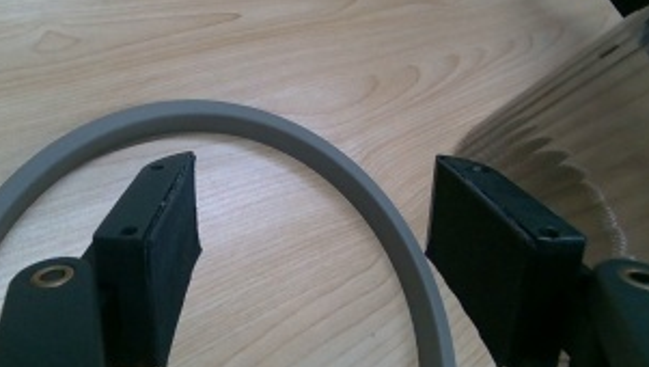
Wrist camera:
Let me know the depth of the spot at pixel (460, 29).
375 millimetres.
Let me know the depth of the spot at pixel (626, 294).
65 millimetres.
Let me know the depth of the spot at pixel (358, 111).
279 millimetres.
Let me know the depth of the spot at pixel (421, 352).
233 millimetres.
Let me know the depth of the spot at pixel (65, 283).
63 millimetres.
